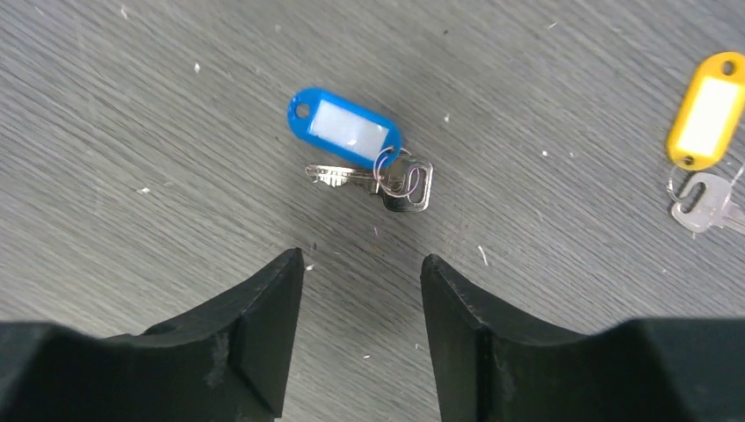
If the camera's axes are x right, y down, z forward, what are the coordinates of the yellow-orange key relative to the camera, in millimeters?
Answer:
(141, -40, 156)
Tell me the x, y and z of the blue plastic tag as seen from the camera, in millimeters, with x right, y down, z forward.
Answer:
(-12, -37, 154)
